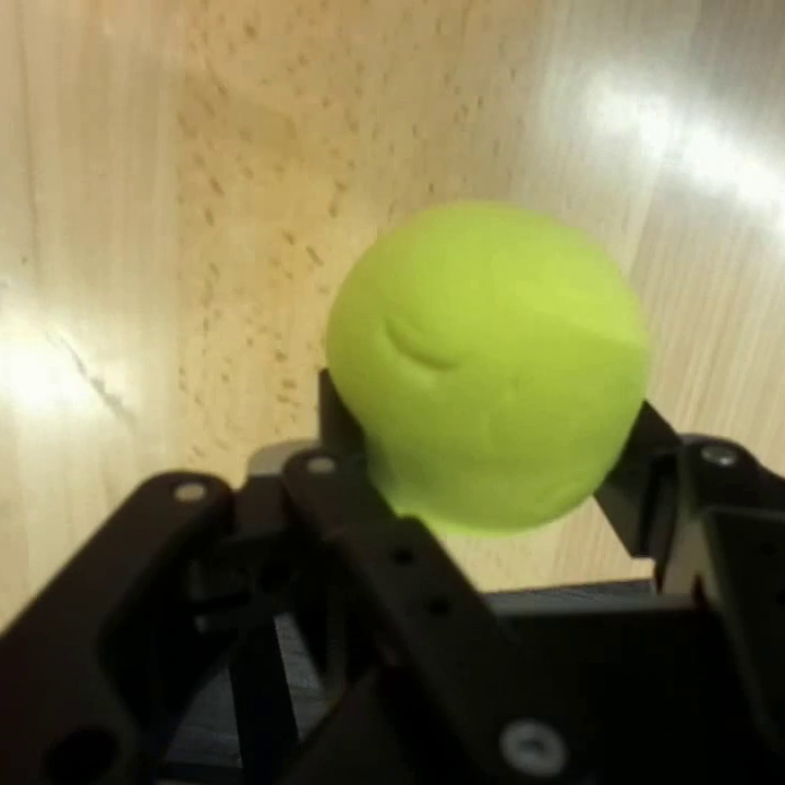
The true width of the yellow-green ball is 5.0 centimetres.
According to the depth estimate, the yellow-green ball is 12.2 centimetres from the camera.
